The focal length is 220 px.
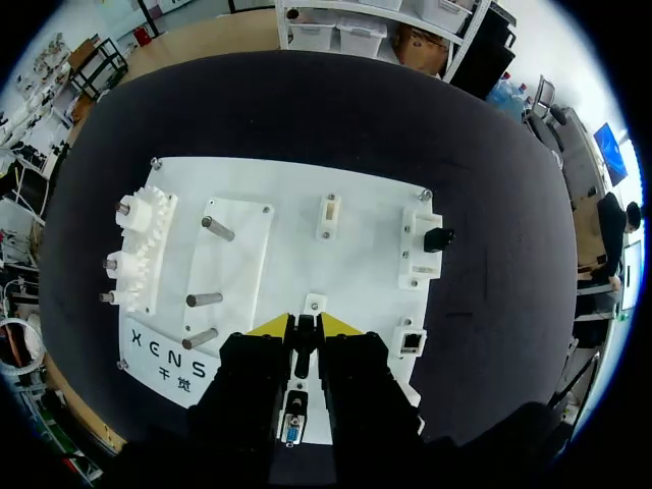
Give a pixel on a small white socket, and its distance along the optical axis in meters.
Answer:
(315,304), 0.159 meters

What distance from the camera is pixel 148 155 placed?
0.646ft

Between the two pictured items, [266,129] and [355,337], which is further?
[266,129]

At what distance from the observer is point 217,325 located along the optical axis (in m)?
0.149

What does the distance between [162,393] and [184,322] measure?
3.96 inches

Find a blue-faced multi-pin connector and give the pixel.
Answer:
(294, 429)

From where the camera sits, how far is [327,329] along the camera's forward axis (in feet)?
0.319

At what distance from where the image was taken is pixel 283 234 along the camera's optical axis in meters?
0.171

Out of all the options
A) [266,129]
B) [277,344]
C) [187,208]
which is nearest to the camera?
[277,344]

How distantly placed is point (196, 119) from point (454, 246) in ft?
1.053

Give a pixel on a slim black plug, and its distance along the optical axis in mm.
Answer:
(305,343), 103 mm

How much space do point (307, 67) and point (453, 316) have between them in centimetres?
34.3

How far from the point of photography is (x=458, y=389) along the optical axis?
146 mm

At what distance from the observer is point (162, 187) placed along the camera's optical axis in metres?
0.181

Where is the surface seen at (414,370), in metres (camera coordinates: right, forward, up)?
(0.091, 0.153, -0.120)

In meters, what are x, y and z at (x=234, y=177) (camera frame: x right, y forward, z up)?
(-0.072, 0.181, 0.055)

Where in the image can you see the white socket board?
(357, 218)

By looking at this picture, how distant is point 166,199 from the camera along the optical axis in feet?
0.551

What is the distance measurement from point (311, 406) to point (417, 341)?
0.103 meters

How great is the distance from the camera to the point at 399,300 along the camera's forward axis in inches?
6.30

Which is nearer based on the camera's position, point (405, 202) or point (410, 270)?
point (410, 270)
